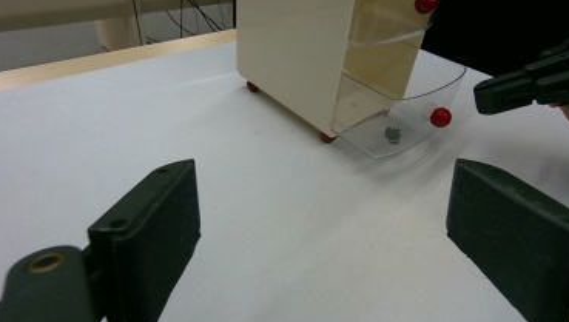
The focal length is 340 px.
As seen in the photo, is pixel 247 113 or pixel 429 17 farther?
pixel 247 113

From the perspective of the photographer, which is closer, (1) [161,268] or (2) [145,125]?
(1) [161,268]

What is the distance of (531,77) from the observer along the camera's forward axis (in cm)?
27.2

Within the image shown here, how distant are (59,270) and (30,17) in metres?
1.76

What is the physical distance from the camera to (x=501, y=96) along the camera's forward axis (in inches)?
10.55

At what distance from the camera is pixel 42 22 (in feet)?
4.66

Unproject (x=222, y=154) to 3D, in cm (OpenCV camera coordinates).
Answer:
(-5.6, -0.6, 31.0)

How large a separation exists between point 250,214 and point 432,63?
0.772ft

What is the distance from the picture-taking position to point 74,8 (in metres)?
1.46

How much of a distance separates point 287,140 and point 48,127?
0.740 ft

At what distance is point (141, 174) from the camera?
28.2cm

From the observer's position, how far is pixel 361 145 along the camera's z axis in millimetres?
289

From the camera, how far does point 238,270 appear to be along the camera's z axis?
22.0 centimetres

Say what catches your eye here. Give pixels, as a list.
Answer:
- clear bottom drawer (401, 120)

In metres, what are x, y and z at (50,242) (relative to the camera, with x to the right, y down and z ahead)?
(-0.154, 0.054, 0.225)

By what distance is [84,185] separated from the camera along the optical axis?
0.877 feet

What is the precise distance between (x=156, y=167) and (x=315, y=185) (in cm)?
13.7

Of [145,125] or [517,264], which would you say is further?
[145,125]
